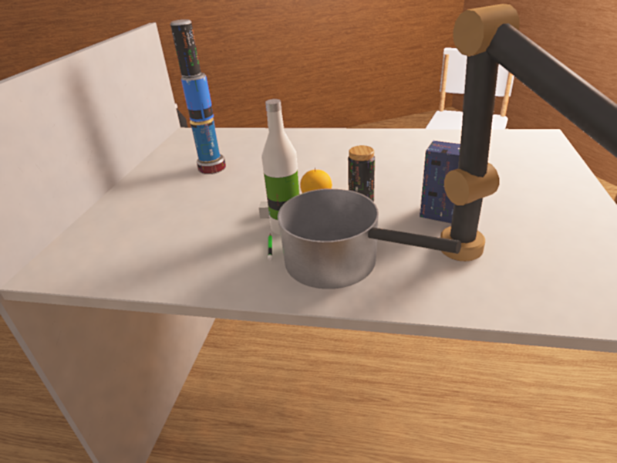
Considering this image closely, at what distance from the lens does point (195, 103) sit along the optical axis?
120.7 cm

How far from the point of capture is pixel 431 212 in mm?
1034

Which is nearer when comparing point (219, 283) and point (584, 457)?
point (219, 283)

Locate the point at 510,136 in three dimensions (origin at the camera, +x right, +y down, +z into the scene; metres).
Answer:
(0.645, -0.304, 1.412)

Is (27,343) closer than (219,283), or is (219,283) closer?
(219,283)

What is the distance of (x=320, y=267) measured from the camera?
83.5 centimetres

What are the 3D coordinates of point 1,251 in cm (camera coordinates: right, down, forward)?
(-64.6, 4.1, 93.3)

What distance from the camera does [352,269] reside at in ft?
2.779

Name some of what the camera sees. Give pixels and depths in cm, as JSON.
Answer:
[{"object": "pot", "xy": [339, 224], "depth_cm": 100.4}, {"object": "can", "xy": [186, 48], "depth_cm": 113.3}, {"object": "jar", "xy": [362, 170], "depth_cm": 104.6}, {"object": "bottle", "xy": [278, 164], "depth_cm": 92.9}]

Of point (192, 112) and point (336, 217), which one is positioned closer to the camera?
point (336, 217)

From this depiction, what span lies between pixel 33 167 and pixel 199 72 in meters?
0.469

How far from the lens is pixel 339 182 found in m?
1.227

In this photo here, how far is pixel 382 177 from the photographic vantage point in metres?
1.233

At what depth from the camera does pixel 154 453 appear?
157.4 centimetres

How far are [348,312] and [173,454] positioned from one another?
3.716 feet

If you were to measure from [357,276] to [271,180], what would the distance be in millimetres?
278

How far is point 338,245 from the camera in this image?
31.63 inches

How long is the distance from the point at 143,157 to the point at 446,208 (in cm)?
97.7
